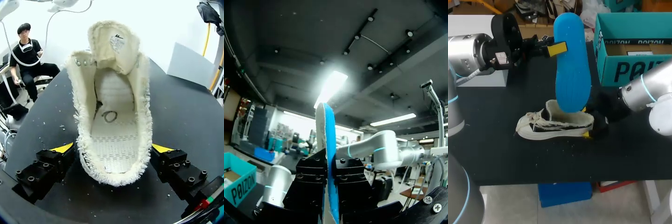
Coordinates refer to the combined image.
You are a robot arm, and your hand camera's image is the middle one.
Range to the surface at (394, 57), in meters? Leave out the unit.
1.790
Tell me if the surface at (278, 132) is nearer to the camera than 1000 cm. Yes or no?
yes
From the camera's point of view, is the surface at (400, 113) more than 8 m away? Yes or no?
no
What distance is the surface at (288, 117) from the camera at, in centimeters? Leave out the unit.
613.9
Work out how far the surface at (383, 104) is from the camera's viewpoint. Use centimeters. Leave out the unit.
381.6
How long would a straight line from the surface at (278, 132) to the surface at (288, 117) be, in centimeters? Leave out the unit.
117.3
